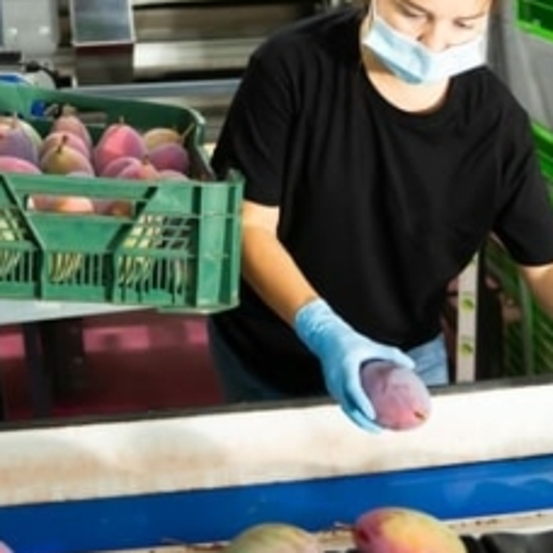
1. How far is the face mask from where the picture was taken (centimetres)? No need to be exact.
233 cm
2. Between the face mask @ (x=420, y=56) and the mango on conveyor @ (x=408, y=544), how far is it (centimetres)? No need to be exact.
69 cm
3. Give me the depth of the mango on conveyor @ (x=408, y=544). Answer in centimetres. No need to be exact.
192 cm
